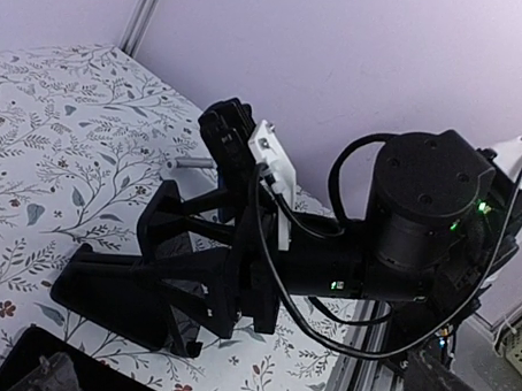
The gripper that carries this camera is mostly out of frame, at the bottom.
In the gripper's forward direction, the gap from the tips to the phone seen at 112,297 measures 7.7 inches.
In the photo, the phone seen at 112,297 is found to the left of the gripper.
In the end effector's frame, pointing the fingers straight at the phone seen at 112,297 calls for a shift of 4.7 inches to the left and 6.0 inches down.
